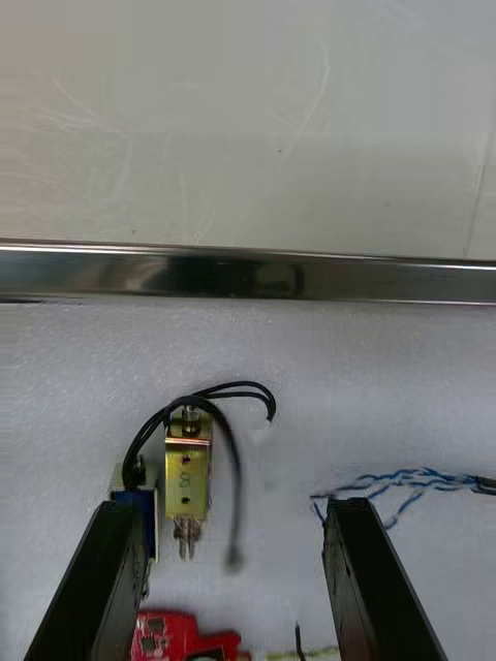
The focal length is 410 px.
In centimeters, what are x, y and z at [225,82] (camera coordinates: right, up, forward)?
(-0.3, 6.7, 11.3)

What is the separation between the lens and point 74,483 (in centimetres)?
13.8

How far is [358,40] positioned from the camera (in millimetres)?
115

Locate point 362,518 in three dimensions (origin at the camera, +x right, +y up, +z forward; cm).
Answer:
(2.9, -4.7, 9.5)

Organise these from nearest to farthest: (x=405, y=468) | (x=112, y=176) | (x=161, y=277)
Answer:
(x=161, y=277)
(x=112, y=176)
(x=405, y=468)

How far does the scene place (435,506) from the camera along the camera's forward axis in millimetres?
158

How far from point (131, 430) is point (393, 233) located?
0.353 feet

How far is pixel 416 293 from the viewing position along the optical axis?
0.10m

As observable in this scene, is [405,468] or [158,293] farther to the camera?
[405,468]

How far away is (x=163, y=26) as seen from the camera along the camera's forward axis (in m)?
0.11

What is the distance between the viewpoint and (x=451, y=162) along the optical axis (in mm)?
128

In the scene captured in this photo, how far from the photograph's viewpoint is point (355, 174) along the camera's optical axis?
0.12 metres

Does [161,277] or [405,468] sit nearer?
[161,277]

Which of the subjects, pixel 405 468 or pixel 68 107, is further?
pixel 405 468

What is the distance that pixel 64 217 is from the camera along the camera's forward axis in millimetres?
118

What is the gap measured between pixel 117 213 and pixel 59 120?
0.094 ft

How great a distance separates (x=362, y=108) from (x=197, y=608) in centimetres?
18.9

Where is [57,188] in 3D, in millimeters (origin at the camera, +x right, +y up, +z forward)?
(-52, 38, 115)

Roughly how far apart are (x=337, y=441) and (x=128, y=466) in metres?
0.07

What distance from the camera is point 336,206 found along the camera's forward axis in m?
0.13

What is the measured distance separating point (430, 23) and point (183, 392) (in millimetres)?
134

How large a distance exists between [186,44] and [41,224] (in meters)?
0.07

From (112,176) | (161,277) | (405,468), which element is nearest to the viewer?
(161,277)
